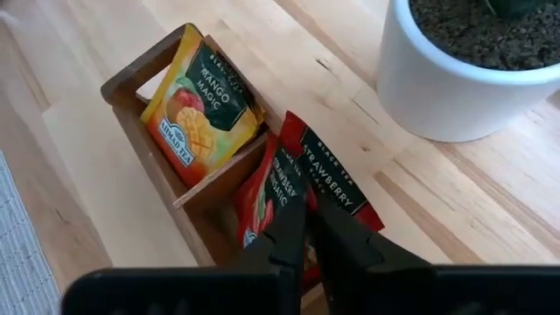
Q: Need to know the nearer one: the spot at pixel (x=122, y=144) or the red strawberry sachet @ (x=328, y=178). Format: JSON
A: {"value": "red strawberry sachet @ (x=328, y=178)"}
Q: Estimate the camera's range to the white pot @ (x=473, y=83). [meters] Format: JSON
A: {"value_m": 0.114}
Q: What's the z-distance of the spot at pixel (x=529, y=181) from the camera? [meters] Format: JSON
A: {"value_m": 0.161}
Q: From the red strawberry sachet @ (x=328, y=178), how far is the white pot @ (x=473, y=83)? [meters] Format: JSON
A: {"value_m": 0.071}
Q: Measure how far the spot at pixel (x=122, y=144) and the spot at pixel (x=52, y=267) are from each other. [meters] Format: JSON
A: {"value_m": 0.099}
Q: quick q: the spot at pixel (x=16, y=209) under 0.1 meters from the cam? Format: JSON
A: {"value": false}
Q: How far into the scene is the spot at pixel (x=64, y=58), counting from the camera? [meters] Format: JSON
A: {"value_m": 0.260}
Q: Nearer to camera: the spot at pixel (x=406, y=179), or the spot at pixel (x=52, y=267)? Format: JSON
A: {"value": "spot at pixel (x=406, y=179)"}
